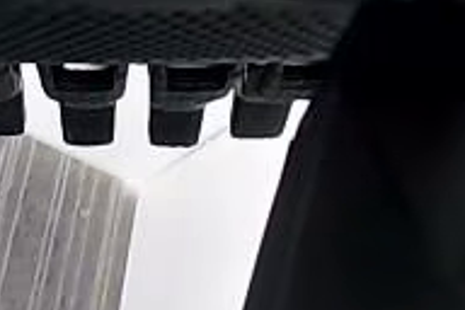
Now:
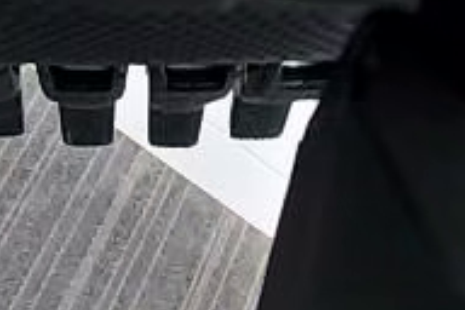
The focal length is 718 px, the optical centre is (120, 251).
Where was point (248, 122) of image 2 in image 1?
on the gripper
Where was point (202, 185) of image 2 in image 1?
out of view
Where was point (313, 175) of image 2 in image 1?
on the gripper
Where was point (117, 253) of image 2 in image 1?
out of view
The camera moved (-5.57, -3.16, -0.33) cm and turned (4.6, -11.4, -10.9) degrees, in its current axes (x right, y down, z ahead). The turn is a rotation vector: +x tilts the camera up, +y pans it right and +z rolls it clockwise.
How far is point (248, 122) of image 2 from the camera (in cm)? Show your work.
Match in image 1: it moves with the camera, so can't triangulate
Depth by eye ≈ 13.2 cm
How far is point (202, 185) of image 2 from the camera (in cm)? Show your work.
Match in image 1: out of view, so can't triangulate
Depth by eye ≈ 78.0 cm
